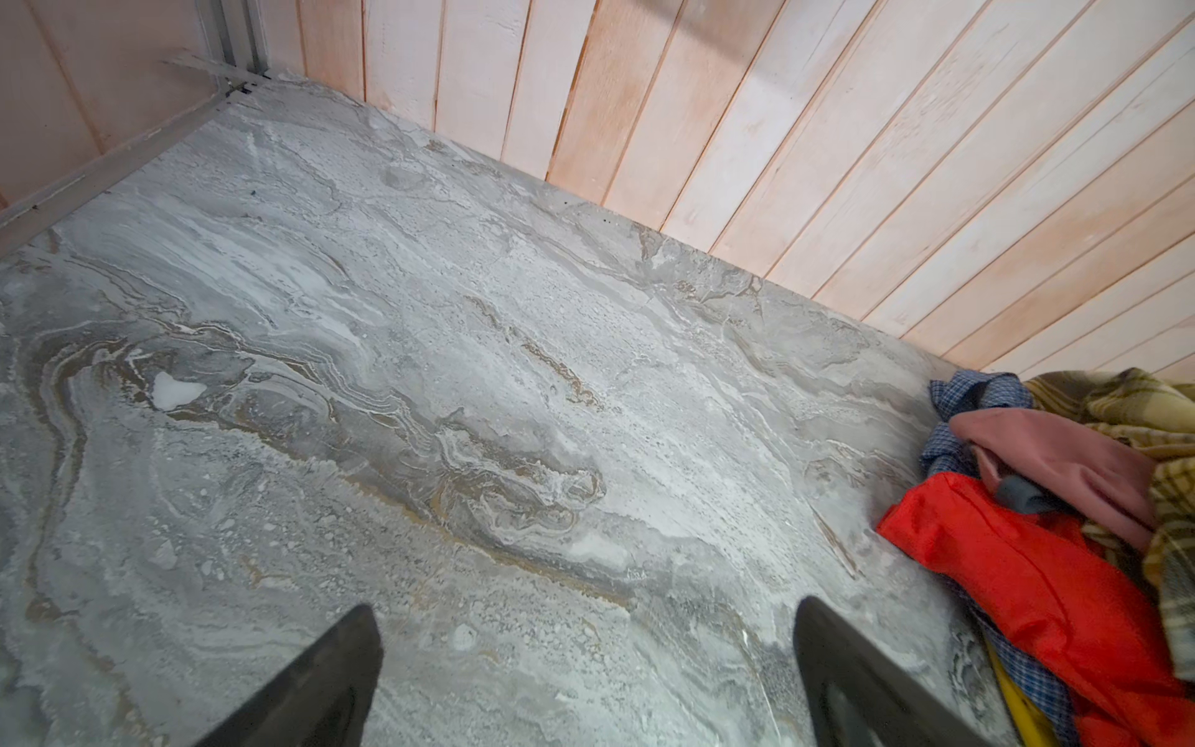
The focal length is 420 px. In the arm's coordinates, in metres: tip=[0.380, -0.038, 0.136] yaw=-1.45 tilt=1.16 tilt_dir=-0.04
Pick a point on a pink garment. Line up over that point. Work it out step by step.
Pink garment: pixel (1080, 475)
Going straight down, the gripper lands at: (488, 680)
Gap right in the image ≈ 0.364 m
Gap up in the image ≈ 0.104 m
Image right, in the arm's axes = (cos(yaw), sin(yaw)) = (cos(-1.45), sin(-1.45)) = (0.121, -0.993)
Image up, in the arm's axes = (-sin(yaw), cos(yaw)) = (0.993, 0.121)
Move = gap right * image right + gap up * image up = 0.364 * (0.121, -0.993) + 0.104 * (0.993, 0.121) = (0.147, -0.349) m
Goal = tip + move = (0.380, -0.038) + (0.147, -0.349) = (0.527, -0.387) m
Length of the move = sqrt(0.147^2 + (-0.349)^2) = 0.379 m
Lined up before the move (within 0.02 m)? 0.379 >= 0.02, so no
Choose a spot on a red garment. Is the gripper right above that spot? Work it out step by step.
Red garment: pixel (1068, 608)
Going straight down, the gripper lands at: (488, 680)
Gap right in the image ≈ 0.336 m
Gap up in the image ≈ 0.034 m
Image right, in the arm's axes = (cos(yaw), sin(yaw)) = (cos(-1.45), sin(-1.45)) = (0.121, -0.993)
Image up, in the arm's axes = (-sin(yaw), cos(yaw)) = (0.993, 0.121)
Move = gap right * image right + gap up * image up = 0.336 * (0.121, -0.993) + 0.034 * (0.993, 0.121) = (0.074, -0.330) m
Goal = tip + move = (0.380, -0.038) + (0.074, -0.330) = (0.454, -0.368) m
Length of the move = sqrt(0.074^2 + (-0.330)^2) = 0.338 m
Lined up (within 0.02 m)? 0.338 >= 0.02, so no
